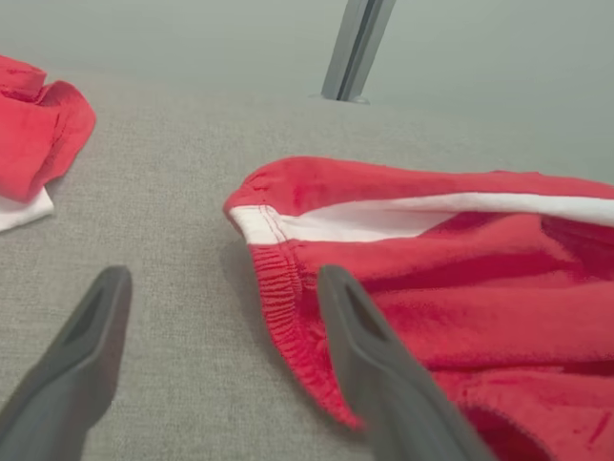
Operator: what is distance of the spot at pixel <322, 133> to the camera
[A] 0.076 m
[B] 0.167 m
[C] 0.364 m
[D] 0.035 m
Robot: C
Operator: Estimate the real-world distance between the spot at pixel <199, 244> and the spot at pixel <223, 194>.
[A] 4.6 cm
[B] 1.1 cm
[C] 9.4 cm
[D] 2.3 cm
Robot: A
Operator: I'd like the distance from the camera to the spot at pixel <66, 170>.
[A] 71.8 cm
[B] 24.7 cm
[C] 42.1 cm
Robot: B
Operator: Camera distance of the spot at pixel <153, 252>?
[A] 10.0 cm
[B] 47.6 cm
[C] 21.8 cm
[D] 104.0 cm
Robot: C
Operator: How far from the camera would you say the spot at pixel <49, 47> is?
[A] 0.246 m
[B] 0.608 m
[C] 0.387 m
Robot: B
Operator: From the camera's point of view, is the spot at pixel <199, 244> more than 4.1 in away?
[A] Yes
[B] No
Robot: A
